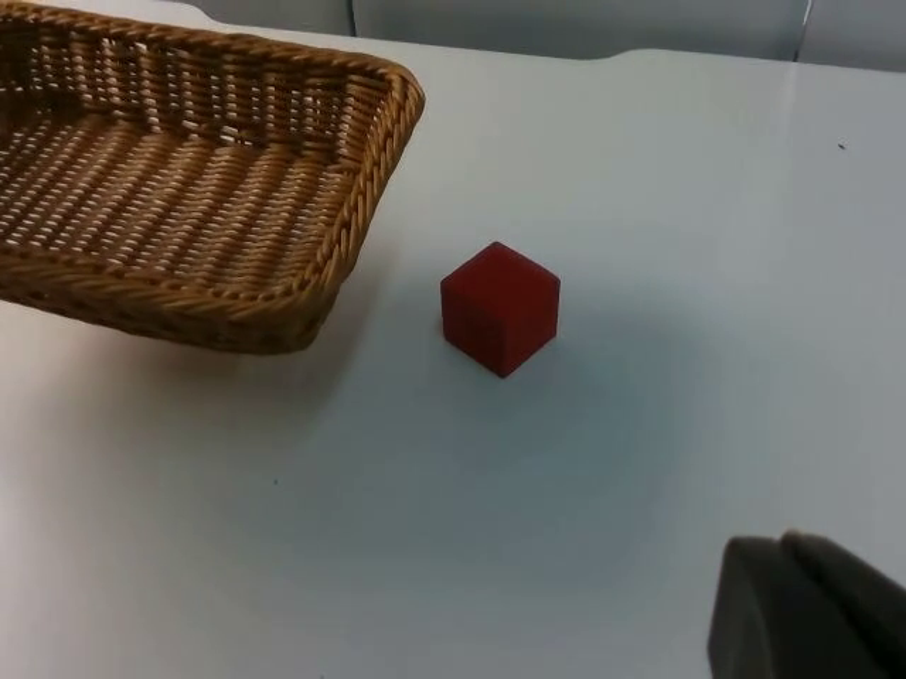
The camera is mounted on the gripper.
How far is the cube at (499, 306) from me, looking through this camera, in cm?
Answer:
Around 47.9 cm
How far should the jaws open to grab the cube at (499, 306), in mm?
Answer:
Around 73 mm
